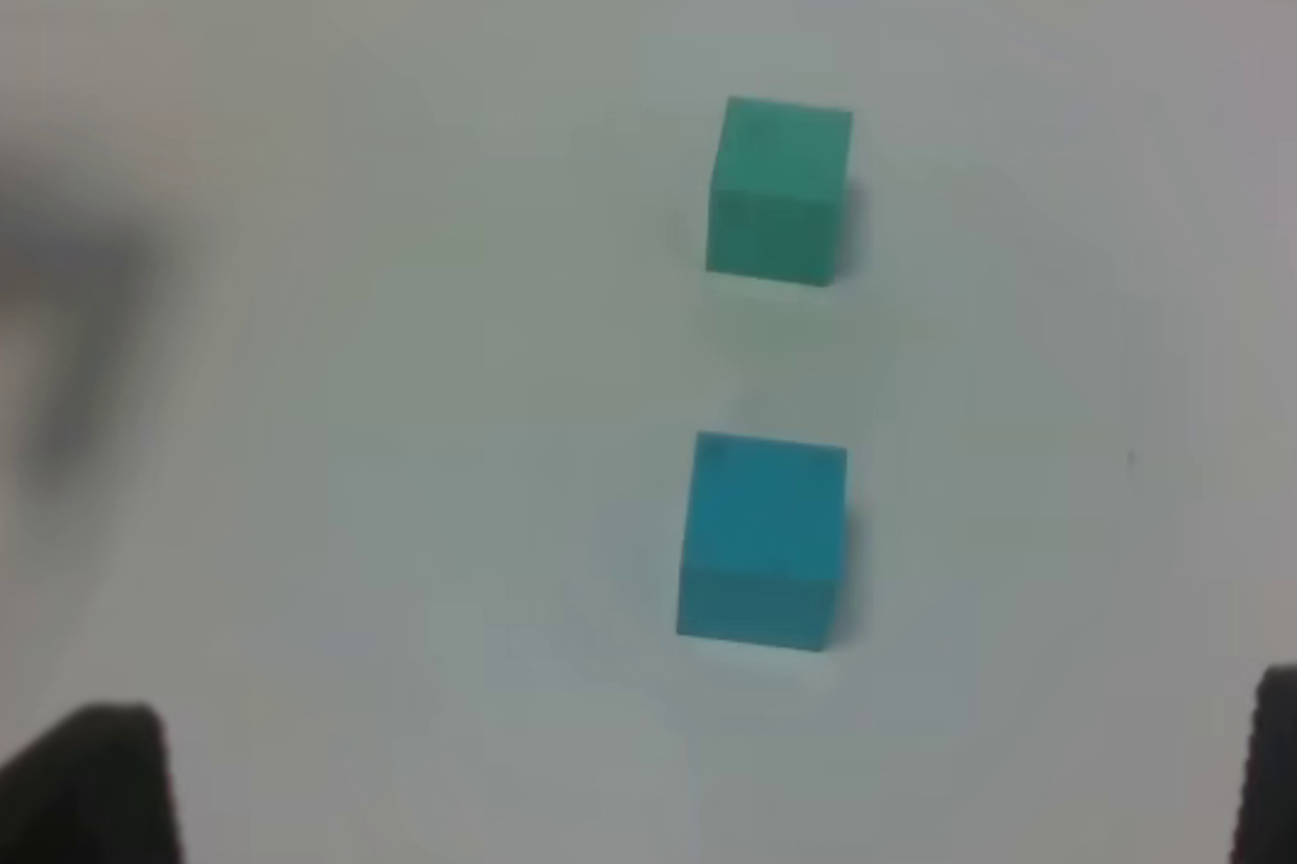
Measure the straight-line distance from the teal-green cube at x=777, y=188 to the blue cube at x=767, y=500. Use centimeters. 11.8 centimeters
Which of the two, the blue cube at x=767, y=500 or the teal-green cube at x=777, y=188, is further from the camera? the teal-green cube
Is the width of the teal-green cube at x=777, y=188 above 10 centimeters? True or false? false
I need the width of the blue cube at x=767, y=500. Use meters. 0.041 meters
